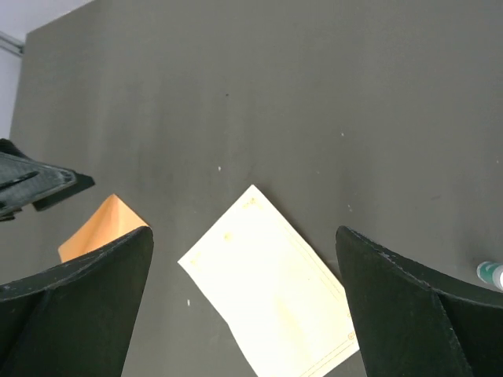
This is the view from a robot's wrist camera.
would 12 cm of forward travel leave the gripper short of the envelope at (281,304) no
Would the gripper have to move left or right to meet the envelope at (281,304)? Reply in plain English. The side of the gripper that the envelope at (281,304) is on is the right.
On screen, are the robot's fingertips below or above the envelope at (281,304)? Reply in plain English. The robot's fingertips appear above the envelope at (281,304) in the 2D image.
